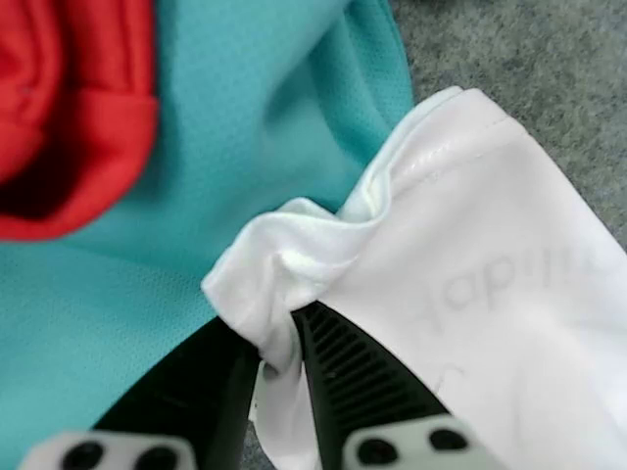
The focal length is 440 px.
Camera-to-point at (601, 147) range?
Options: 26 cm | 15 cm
15 cm
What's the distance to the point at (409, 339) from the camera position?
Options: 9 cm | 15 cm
15 cm
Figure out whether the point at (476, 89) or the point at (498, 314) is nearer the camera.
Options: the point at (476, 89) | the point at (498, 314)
the point at (476, 89)
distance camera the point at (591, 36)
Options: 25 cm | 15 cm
15 cm
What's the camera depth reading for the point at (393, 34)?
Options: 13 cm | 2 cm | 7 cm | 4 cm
13 cm
